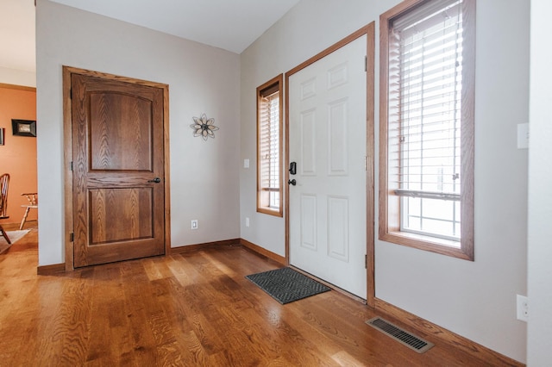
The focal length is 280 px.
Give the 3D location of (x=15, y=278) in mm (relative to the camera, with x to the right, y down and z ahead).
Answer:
(-2403, 878, 2584)

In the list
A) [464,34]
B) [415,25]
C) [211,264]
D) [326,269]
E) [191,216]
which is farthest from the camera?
[191,216]

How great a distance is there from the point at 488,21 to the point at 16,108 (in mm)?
7027

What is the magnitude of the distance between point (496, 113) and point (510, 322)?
100cm

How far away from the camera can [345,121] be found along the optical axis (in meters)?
2.21

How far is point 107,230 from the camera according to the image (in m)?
3.05

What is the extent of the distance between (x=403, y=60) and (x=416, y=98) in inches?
11.5

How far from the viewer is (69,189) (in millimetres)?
2818

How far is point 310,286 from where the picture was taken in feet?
7.80

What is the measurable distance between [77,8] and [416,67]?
328 centimetres

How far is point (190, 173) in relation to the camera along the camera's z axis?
3.54m

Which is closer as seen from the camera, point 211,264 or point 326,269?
point 326,269

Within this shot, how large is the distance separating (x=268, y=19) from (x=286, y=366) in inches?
125

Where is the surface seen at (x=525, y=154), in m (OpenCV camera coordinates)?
(1.12, -0.13, 1.26)

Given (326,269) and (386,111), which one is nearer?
(386,111)

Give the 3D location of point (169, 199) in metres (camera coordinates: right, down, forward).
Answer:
(-1.28, 0.19, 3.38)

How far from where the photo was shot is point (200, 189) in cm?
362

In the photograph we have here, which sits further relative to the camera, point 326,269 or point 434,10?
point 326,269

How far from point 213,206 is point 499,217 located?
9.96 feet

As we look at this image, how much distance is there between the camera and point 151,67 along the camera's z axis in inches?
129

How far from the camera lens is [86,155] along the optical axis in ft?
9.57

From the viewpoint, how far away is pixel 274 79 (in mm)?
3121

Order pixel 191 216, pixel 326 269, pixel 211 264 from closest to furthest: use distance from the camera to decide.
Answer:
pixel 326 269, pixel 211 264, pixel 191 216
